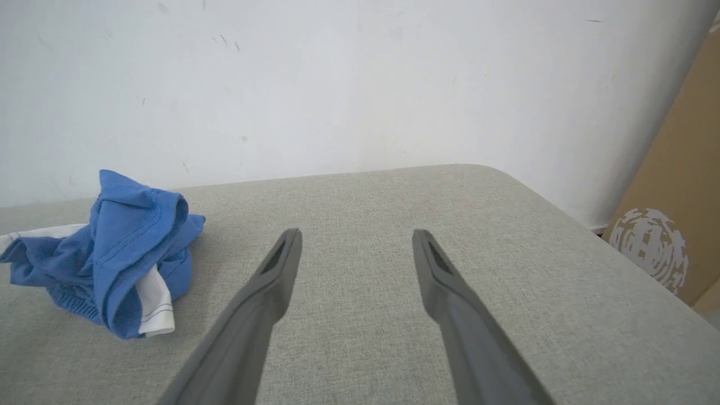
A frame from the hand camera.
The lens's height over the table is 180 mm.
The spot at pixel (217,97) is 98 mm above the table.
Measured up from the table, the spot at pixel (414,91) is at 97 mm.
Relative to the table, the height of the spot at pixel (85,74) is 146 mm.
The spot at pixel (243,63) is 149 mm above the table.
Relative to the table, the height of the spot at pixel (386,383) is 0 mm.
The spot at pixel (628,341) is 0 mm above the table.
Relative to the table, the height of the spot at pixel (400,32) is 190 mm.
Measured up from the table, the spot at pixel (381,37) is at 182 mm.
